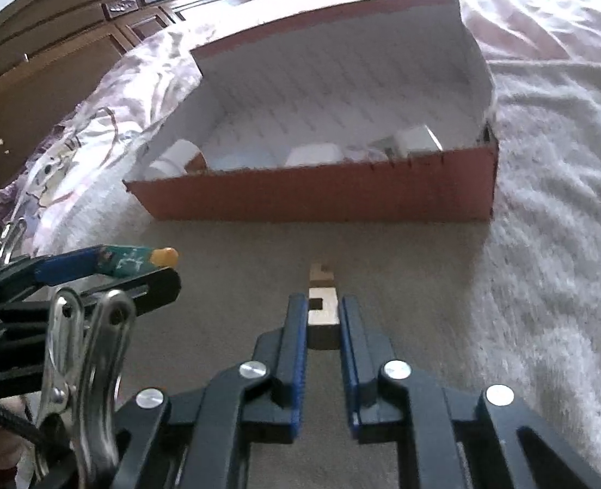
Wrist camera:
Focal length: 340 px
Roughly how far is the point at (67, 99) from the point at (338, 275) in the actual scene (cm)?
105.3
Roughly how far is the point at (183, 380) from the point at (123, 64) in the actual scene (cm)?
76.9
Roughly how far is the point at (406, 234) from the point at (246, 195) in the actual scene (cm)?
10.2
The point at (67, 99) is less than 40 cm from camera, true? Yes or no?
No
